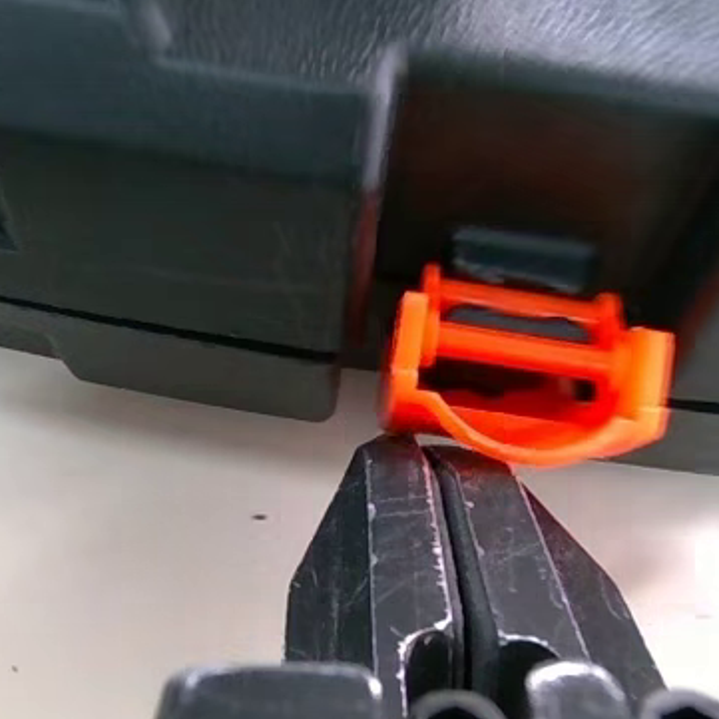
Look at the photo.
[request] Give me a length estimate for the orange latch at pixel column 532, row 359.
[reply] 1.1 inches
[request] For my lab report, what is the width of the orange latch at pixel column 532, row 359?
[reply] 0.7 inches
[request] Could you estimate how far the orange latch at pixel column 532, row 359 is from the camera?
[reply] 3.2 inches
